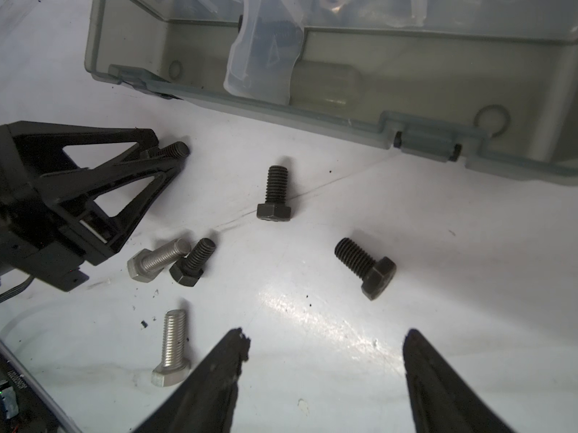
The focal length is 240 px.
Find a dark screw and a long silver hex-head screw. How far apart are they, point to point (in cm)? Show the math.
Dark screw: pixel (377, 272), depth: about 12.6 cm
Long silver hex-head screw: pixel (169, 373), depth: about 18.8 cm
Gap in the image plane: about 17.2 cm
Depth gap = 18.8 - 12.6 = 6.2 cm
Total distance = sqrt(gap in the image plane^2 + depth gap^2) = sqrt(17.2^2 + 6.2^2) = 18.3 cm
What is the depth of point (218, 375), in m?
0.073
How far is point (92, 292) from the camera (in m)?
0.264
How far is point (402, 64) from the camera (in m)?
0.140
